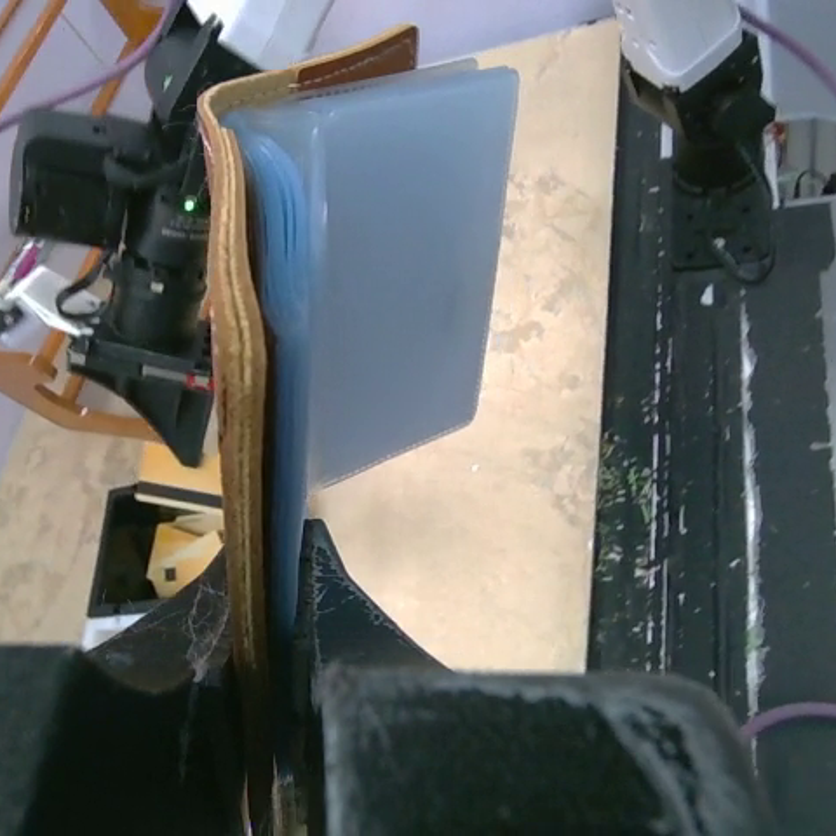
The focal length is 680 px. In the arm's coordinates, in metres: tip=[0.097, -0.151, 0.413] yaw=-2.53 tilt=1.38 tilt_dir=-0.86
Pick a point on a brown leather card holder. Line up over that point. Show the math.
Brown leather card holder: at (227, 314)
Going straight down, the gripper lands at: (581, 723)
Gap right in the picture ≈ 0.029 m, after correcting for the viewing angle (in raw pixels, the point is left of the landing spot)
Gap up in the picture ≈ 0.004 m
Picture right, in the arm's axes = (cos(yaw), sin(yaw)) = (cos(-2.53), sin(-2.53)) = (-0.819, -0.574)
Picture up, in the arm's axes = (-sin(yaw), cos(yaw)) = (0.574, -0.819)
Move = gap right × picture right + gap up × picture up = 0.029 × (-0.819, -0.574) + 0.004 × (0.574, -0.819) = (-0.021, -0.020) m
Goal = tip + move = (0.097, -0.151) + (-0.021, -0.020) = (0.076, -0.171) m
Length of the move = √((-0.021)² + (-0.020)²) = 0.029 m
Already lined up (within 0.02 m)? 0.029 ≥ 0.02, so no
